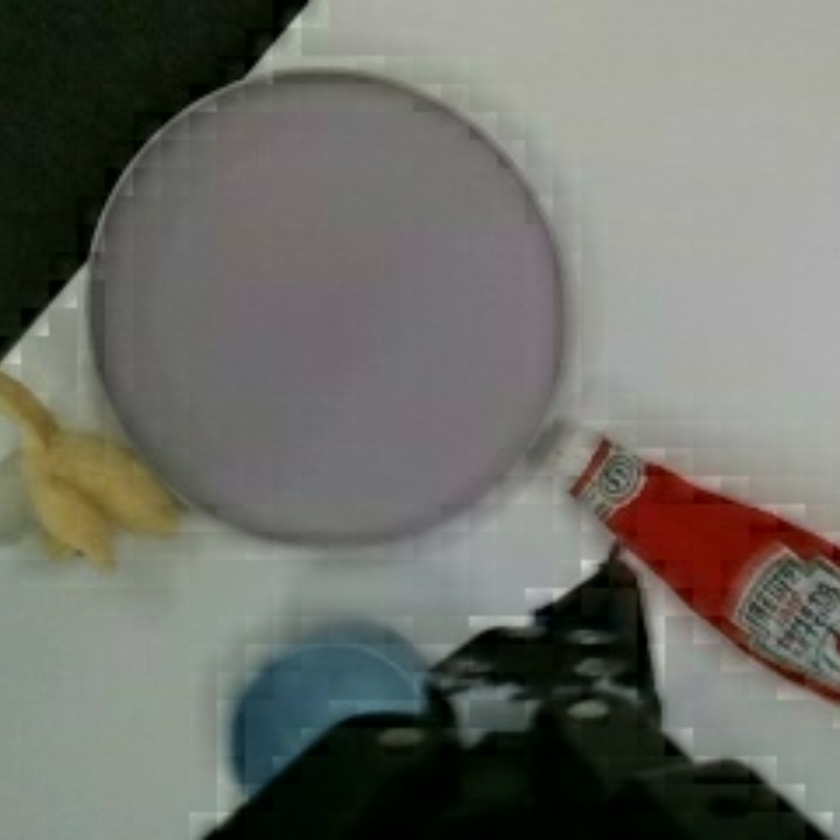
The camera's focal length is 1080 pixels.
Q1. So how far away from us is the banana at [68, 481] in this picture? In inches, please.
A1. Close to 21.1 inches.

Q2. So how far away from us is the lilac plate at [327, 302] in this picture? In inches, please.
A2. Close to 22.1 inches.

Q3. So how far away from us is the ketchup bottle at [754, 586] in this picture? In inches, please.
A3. Close to 20.4 inches.

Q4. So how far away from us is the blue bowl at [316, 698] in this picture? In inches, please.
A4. Close to 21.6 inches.

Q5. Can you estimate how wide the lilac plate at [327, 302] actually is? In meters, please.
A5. Close to 0.239 meters.

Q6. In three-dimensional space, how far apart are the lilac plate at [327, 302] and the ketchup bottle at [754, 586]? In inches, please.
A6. approx 10.3 inches

